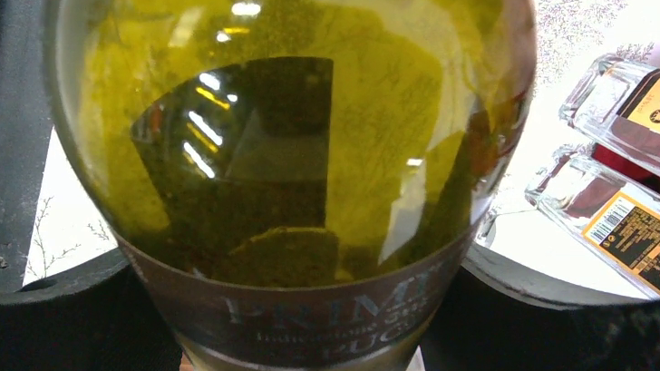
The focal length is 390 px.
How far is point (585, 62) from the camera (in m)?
0.305
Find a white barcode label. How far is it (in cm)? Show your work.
Position in the image: (620, 208)
Edges: (592, 241), (627, 199)
Apparent size = √((627 - 592)² + (241 - 199)²) = 55 px
Actual size ≈ 4.0 cm
Distance = focal length · actual size / apparent size = 390 · 4.0 / 55 = 28.4 cm
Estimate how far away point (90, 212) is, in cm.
23.6
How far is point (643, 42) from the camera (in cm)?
31.5
